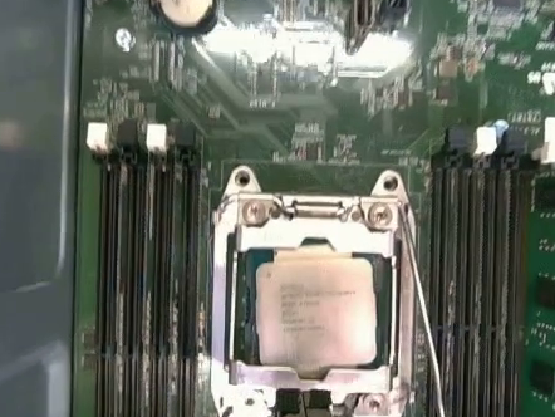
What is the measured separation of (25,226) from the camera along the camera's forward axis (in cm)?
15.5

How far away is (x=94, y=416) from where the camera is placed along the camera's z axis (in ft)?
0.607

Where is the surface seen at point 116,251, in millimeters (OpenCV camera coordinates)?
(-60, 16, 186)

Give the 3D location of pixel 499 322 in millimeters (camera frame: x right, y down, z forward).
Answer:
(83, 43, 186)

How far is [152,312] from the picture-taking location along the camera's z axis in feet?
0.609

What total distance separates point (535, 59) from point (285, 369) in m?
0.152

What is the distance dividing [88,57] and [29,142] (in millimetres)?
49

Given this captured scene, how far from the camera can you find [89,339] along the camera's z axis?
18.6 centimetres

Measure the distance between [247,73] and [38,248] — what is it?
9.7 centimetres

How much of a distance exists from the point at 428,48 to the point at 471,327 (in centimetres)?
10.7

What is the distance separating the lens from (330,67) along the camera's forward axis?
19.1 centimetres

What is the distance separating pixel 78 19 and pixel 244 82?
0.220 feet

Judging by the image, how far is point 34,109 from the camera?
0.524 feet

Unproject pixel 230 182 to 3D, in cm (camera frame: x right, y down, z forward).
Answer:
(-1.8, -1.0, 18.8)

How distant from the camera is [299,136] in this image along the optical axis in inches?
7.48

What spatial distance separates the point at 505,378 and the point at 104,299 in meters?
0.154

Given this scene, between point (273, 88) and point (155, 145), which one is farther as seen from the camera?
point (273, 88)

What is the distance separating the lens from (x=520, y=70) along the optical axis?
0.630ft

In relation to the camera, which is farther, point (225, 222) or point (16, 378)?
point (225, 222)

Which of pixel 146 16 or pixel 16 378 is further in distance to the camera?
pixel 146 16

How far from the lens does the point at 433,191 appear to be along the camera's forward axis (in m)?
0.187
